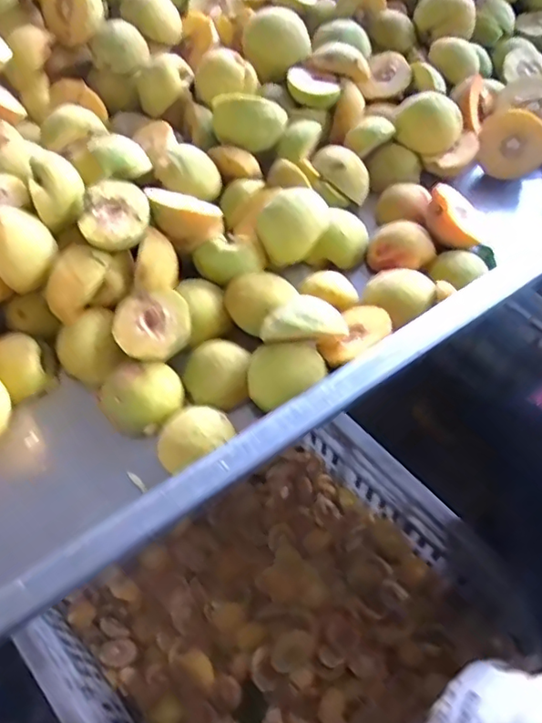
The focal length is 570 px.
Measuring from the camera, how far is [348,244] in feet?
1.688

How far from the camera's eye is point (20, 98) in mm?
579

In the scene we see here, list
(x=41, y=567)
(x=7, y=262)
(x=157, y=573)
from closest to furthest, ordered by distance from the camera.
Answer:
(x=41, y=567) → (x=7, y=262) → (x=157, y=573)

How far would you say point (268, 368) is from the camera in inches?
17.06

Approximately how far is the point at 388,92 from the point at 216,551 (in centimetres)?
52.8

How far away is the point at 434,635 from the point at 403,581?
0.189 ft

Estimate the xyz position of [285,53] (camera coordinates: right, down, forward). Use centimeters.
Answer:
(1.5, -32.1, 60.6)

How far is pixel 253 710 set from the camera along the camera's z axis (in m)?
0.520

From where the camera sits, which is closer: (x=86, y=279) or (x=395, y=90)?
(x=86, y=279)

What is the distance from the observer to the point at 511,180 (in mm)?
564

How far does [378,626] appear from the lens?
54.0 cm

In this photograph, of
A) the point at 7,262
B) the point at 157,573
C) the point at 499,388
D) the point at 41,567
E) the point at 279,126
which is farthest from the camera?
the point at 499,388

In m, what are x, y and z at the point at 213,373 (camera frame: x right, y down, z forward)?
(-0.043, 0.009, 0.435)

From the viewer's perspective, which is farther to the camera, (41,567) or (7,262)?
(7,262)

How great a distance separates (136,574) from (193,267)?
0.342 meters

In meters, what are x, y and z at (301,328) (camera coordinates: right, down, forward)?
(0.022, -0.023, 0.407)

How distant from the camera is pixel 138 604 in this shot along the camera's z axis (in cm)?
62.5

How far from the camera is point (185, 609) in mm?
594

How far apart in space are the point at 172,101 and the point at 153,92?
0.021 m

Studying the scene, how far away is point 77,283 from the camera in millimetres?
440

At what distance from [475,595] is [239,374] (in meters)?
0.341

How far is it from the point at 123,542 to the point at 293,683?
281 millimetres
